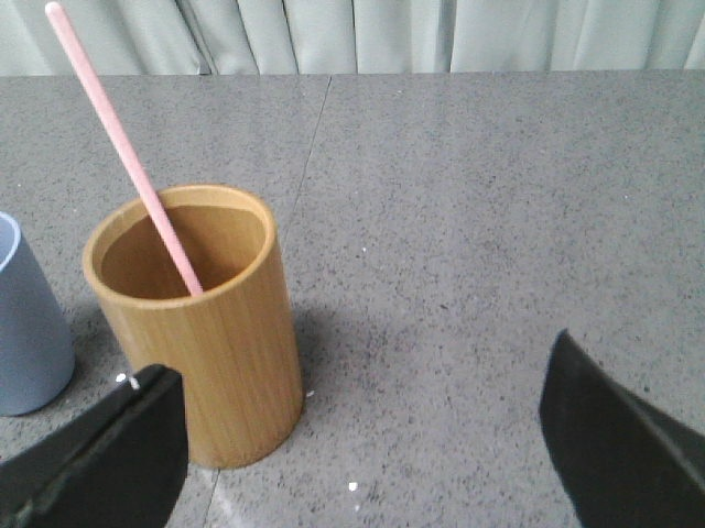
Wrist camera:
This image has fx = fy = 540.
Q1. sideways + vertical offset from gripper axis to the pale pink chopstick
Round it. Write numbers in words.
A1. Five inches to the left; three inches up

Q2. can u tell if the bamboo holder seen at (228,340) is left or right of gripper
A2. Left

Q3. Which way is the blue cup from the fingertips, left or right, and how far? Round it. Write numbers in words.
A3. Seven inches to the left

Q4. What's the forward offset of the bamboo holder from the fingertips along the tool axis? Round it. Write numbers in words.
A4. Four inches

